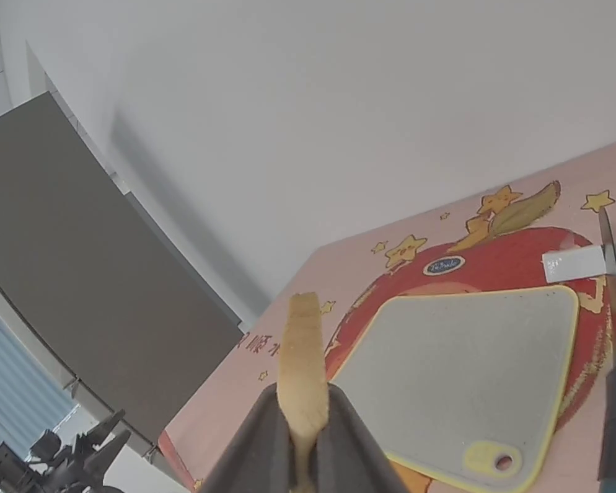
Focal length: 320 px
foreground pick, the spot at pixel (520,374) vs the bread at (303,377) = The bread at (303,377).
sensor-to-spot at pixel (537,178) distance = 42 cm.
the spot at pixel (416,262) distance to camera = 49 cm.
estimated depth of the spot at pixel (56,198) = 80 cm.
proximity winner the spot at pixel (120,197) vs the spot at pixel (32,320) = The spot at pixel (32,320).
distance camera to the spot at pixel (538,62) = 34 cm.
